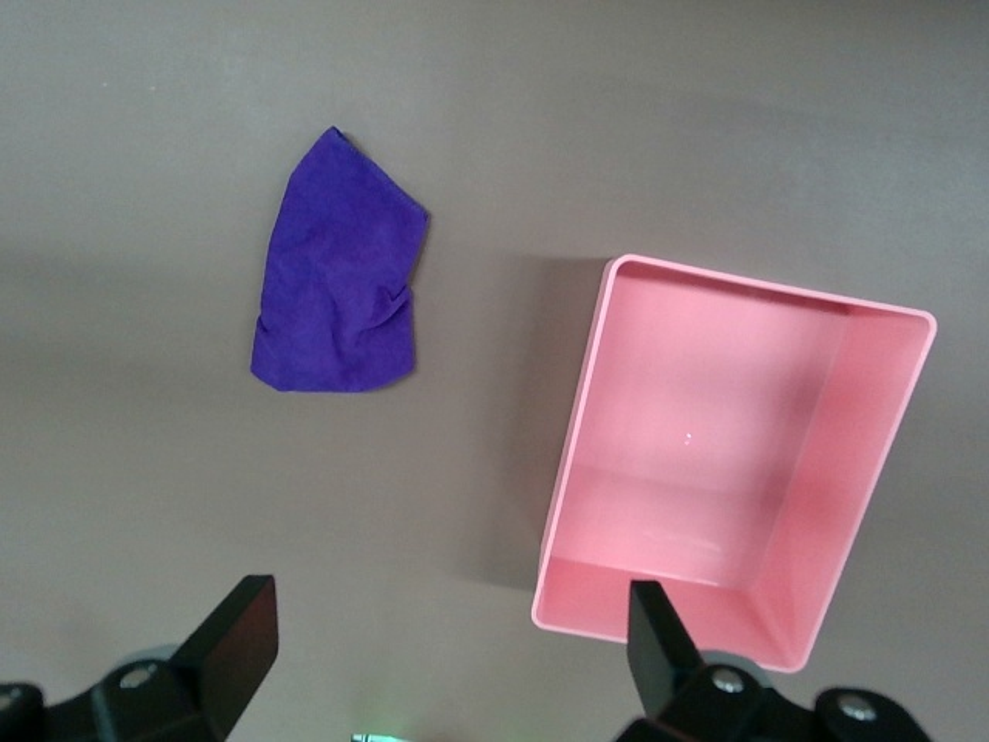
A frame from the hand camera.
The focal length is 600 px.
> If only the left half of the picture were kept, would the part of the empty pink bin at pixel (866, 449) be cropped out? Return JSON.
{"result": "yes"}
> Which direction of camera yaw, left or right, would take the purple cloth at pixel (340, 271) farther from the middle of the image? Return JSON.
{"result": "right"}
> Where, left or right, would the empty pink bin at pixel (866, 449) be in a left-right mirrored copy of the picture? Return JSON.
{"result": "left"}
